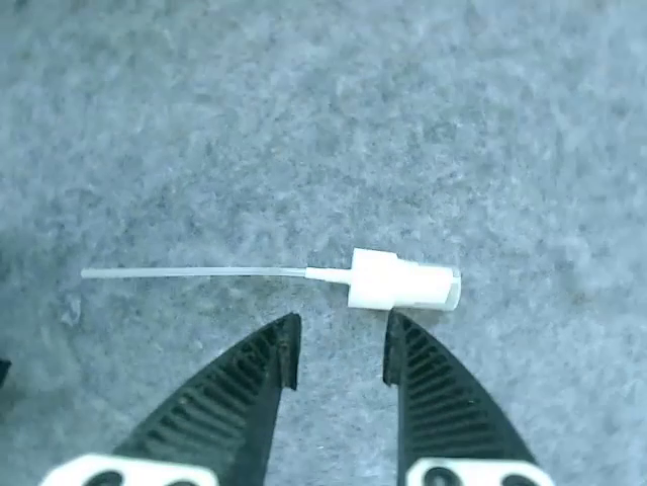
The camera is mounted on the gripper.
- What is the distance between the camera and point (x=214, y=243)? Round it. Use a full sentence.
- The range from the camera to point (x=214, y=243) is 19 cm.
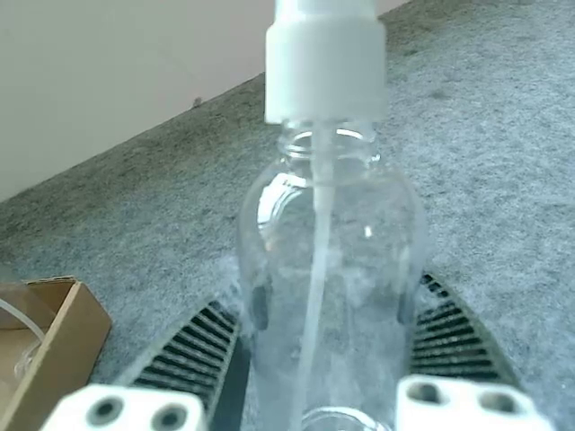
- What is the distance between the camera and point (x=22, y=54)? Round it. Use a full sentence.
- The range from the camera to point (x=22, y=54) is 36 cm.
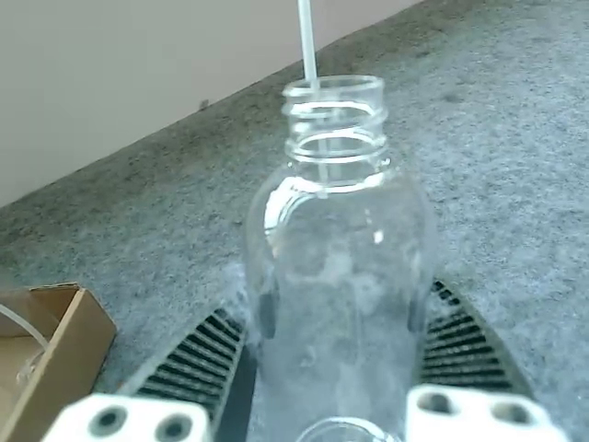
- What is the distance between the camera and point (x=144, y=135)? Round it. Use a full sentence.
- The range from the camera to point (x=144, y=135) is 45 cm.
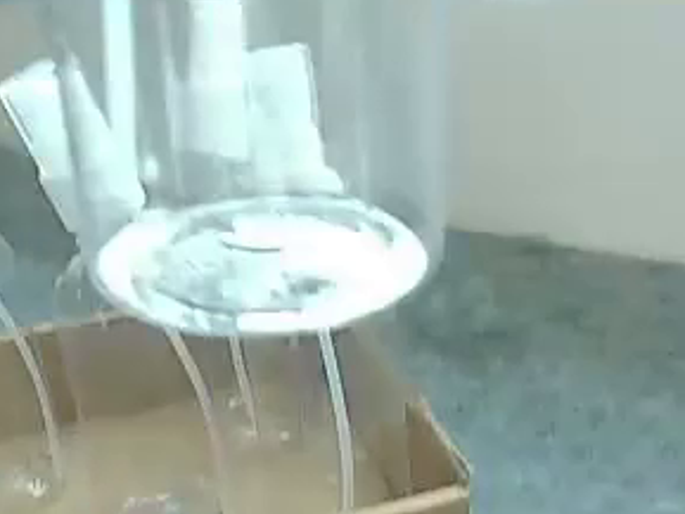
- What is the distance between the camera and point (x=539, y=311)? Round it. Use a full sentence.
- The range from the camera to point (x=539, y=311) is 45 cm.
